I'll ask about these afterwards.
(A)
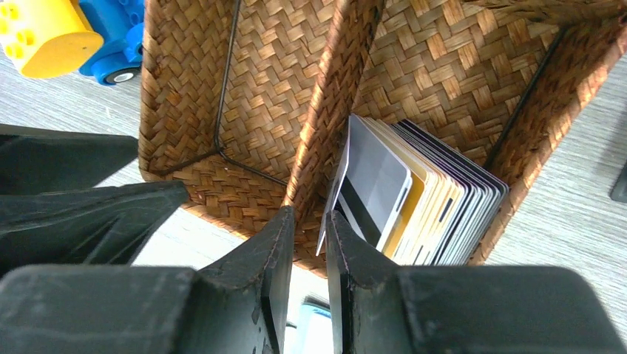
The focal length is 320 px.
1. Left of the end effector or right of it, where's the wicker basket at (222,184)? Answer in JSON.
{"answer": "left"}
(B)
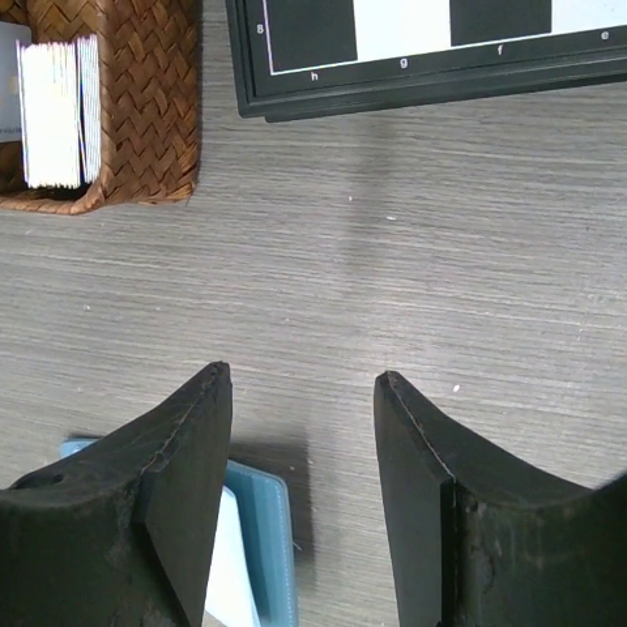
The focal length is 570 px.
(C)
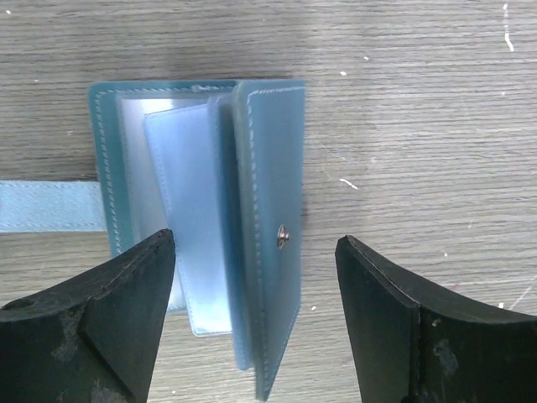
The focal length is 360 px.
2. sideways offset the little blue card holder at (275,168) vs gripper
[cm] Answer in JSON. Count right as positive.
{"right_cm": 0.8}
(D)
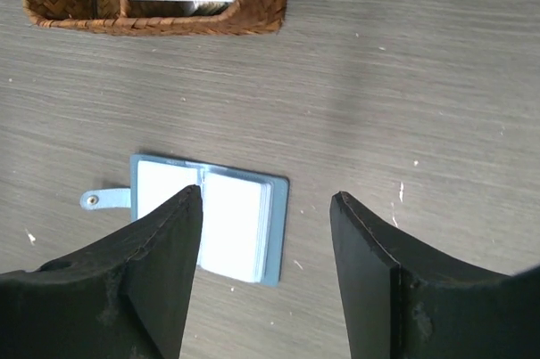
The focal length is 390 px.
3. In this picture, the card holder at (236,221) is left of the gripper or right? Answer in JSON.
{"answer": "left"}
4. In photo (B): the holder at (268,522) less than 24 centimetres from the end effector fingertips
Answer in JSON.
{"answer": true}
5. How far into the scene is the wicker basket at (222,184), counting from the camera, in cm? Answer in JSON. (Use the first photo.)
{"answer_cm": 22.3}
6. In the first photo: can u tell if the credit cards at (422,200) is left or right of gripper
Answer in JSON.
{"answer": "right"}
